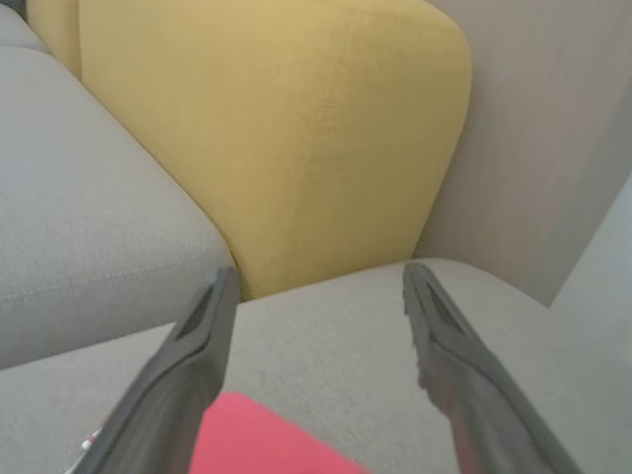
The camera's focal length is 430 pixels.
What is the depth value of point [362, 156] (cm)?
54.0 cm

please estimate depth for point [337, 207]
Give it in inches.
22.3 in

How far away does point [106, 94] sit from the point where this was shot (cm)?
108.3 cm

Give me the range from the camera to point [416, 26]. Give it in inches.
20.6 in

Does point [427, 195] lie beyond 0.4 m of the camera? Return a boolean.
True

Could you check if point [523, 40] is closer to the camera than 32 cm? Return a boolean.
False

